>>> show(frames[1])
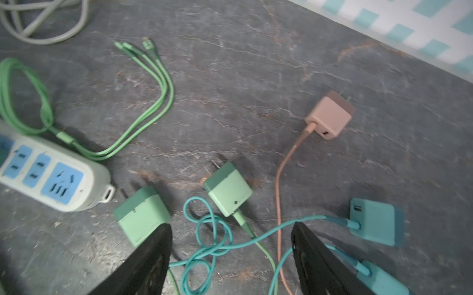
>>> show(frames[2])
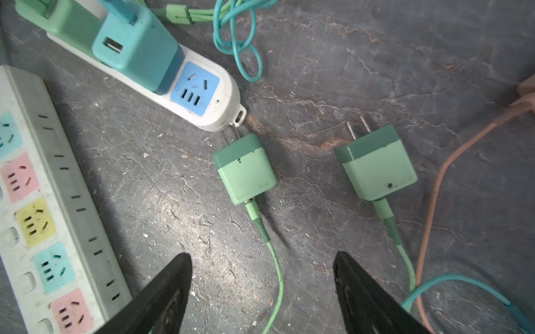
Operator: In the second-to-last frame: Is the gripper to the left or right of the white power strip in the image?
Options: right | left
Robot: right
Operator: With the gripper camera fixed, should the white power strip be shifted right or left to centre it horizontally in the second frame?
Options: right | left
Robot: right
